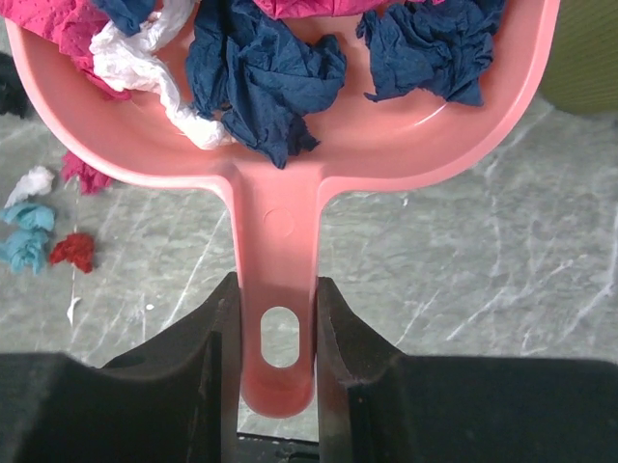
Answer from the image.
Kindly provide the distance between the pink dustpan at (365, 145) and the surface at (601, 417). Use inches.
My estimate is 4.4 inches.
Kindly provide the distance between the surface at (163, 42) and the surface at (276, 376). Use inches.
My estimate is 4.4 inches.
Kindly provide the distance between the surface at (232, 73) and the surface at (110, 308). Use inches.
My estimate is 15.7 inches.
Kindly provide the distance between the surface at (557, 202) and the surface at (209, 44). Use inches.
My estimate is 16.7 inches.
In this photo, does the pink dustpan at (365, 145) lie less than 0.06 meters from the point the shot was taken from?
Nope.
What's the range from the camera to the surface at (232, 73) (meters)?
Somewhere near 0.117 meters.
